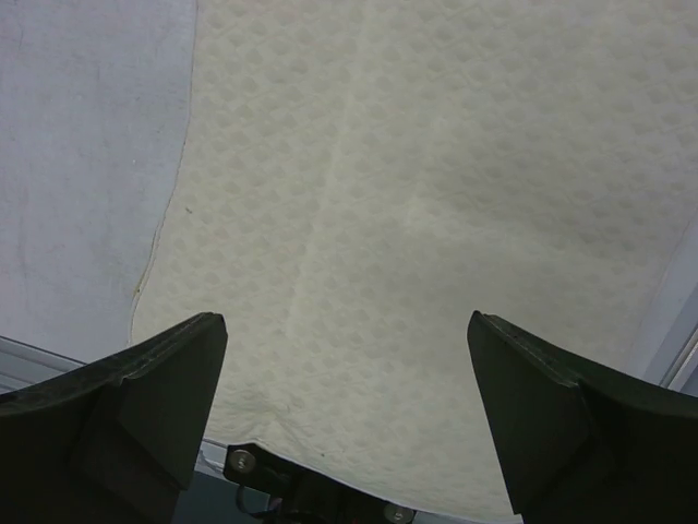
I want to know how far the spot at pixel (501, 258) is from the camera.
26.4 centimetres

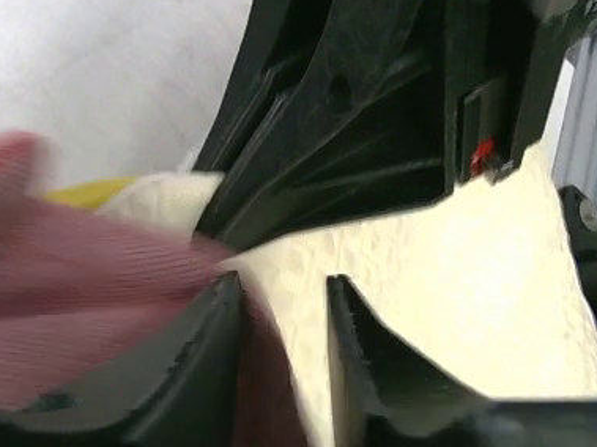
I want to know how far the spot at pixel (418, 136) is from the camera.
16.6 centimetres

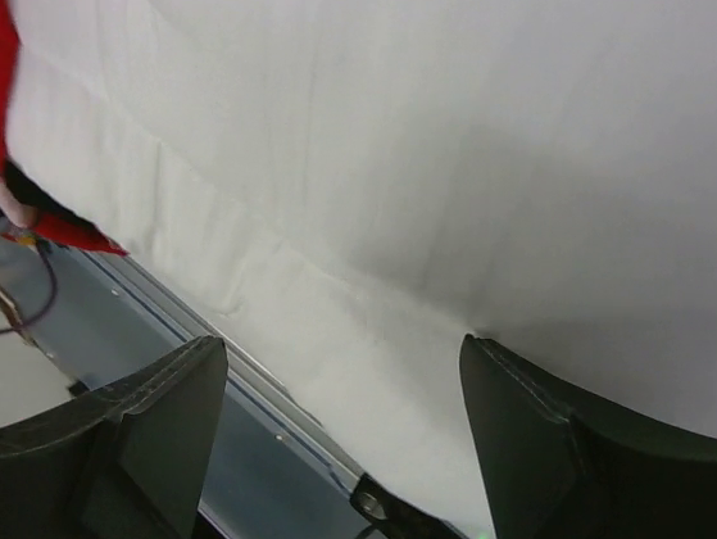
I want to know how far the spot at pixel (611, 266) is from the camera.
11.3 centimetres

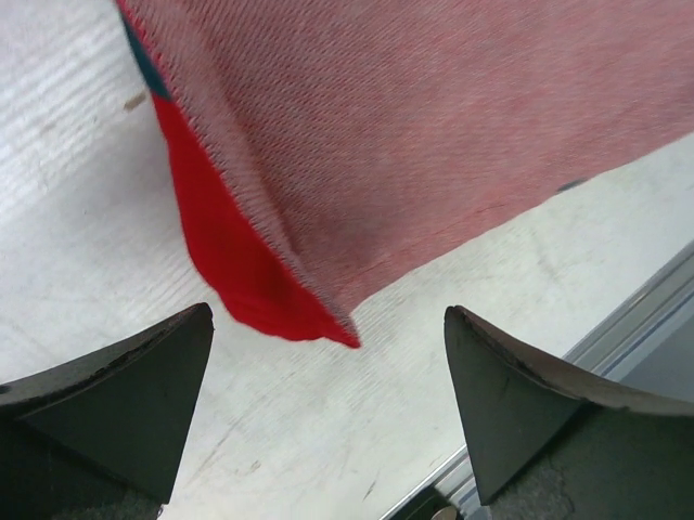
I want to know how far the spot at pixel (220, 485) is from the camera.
27.5 centimetres

